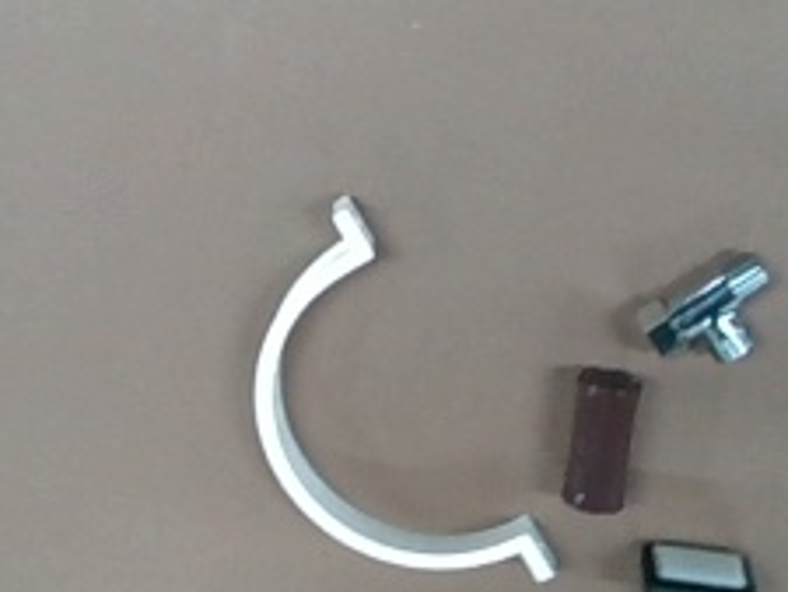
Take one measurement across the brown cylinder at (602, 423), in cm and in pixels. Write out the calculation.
Real size ≈ 6.4 cm
Endpoints: (590, 509), (611, 370)
Size in the image = √((611 - 590)² + (509 - 370)²) = 141 px
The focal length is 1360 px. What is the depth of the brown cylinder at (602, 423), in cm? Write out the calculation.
Depth = focal length × real size / size in the image = 1360 × 6.4 / 141 = 61.7 cm
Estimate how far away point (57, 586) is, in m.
0.677
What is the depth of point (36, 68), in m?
0.618
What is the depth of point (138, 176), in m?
0.625
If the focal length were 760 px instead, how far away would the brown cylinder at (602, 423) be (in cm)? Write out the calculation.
Depth = focal length × real size / size in the image = 760 × 6.4 / 141 = 34.5 cm
